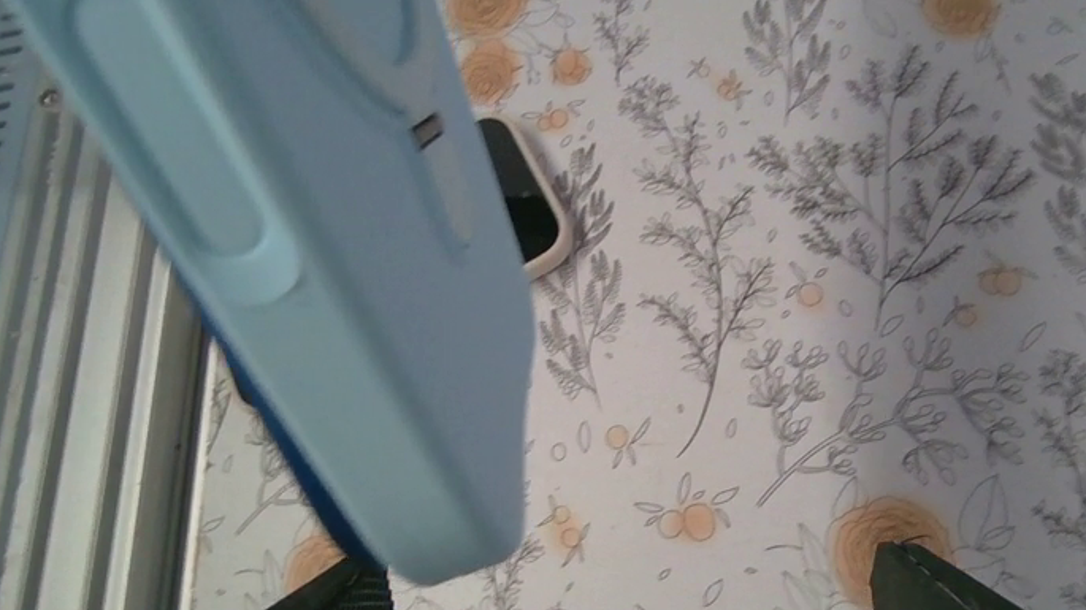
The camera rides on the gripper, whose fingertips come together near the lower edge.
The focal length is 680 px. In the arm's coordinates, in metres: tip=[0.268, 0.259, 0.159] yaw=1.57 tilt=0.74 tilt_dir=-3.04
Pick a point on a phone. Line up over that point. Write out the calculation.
Phone: at (543, 230)
Where the gripper would land: (683, 568)
Gap right in the image ≈ -0.050 m
Gap up in the image ≈ 0.126 m
Image right, in the arm's axes = (cos(yaw), sin(yaw)) = (cos(1.57), sin(1.57)) = (0.001, 1.000)
Image up, in the arm's axes = (-sin(yaw), cos(yaw)) = (-1.000, 0.001)
Move = gap right × image right + gap up × image up = -0.050 × (0.001, 1.000) + 0.126 × (-1.000, 0.001) = (-0.126, -0.050) m
New position = tip + move = (0.268, 0.259) + (-0.126, -0.050) = (0.142, 0.209) m
Distance to move = √((-0.126)² + (-0.050)²) = 0.136 m
Already lined up (within 0.02 m)? 0.136 ≥ 0.02, so no
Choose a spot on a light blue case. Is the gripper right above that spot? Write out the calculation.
Light blue case: at (252, 73)
Where the gripper would land: (683, 568)
Gap right in the image ≈ -0.021 m
Gap up in the image ≈ 0.039 m
Image right, in the arm's axes = (cos(yaw), sin(yaw)) = (cos(1.57), sin(1.57)) = (0.001, 1.000)
Image up, in the arm's axes = (-sin(yaw), cos(yaw)) = (-1.000, 0.001)
Move = gap right × image right + gap up × image up = -0.021 × (0.001, 1.000) + 0.039 × (-1.000, 0.001) = (-0.039, -0.021) m
New position = tip + move = (0.268, 0.259) + (-0.039, -0.021) = (0.229, 0.238) m
Distance to move = √((-0.039)² + (-0.021)²) = 0.044 m
Lined up (within 0.02 m)? 0.044 ≥ 0.02, so no
